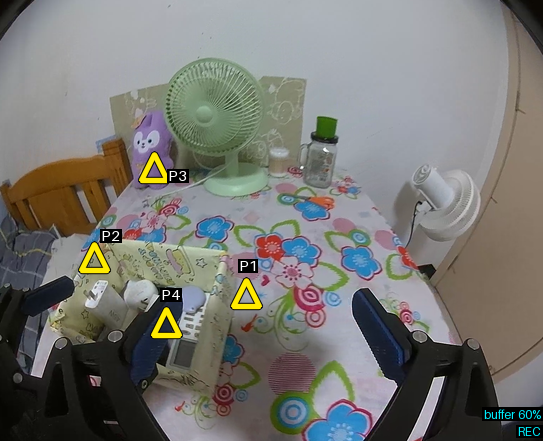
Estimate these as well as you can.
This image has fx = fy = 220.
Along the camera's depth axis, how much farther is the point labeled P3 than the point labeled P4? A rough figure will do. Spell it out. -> four hundred twenty-seven millimetres
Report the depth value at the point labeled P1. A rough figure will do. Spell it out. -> three hundred seven millimetres
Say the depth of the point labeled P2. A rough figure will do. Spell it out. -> two hundred nineteen millimetres
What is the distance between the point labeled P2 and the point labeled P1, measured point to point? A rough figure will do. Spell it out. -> two hundred twenty-nine millimetres
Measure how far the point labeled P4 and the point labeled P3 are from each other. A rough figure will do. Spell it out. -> five hundred thirty-seven millimetres
